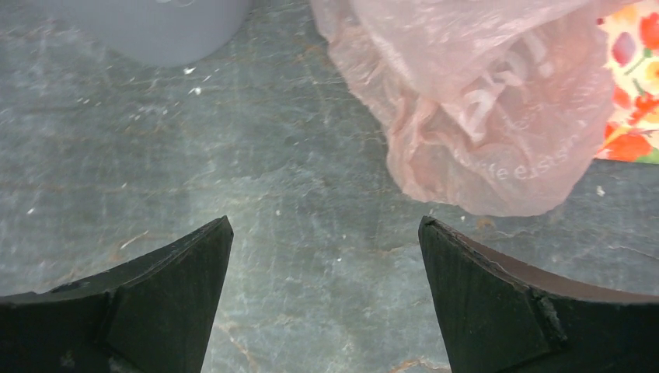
Hey, is the bag located at (476, 75) at most 10 cm away from the gripper's fingertips if you measure in a straight line? (Y/N)
N
In the photo, does the bag located at (476, 75) lie right or left of the orange floral cloth located at (630, 26)?
Left
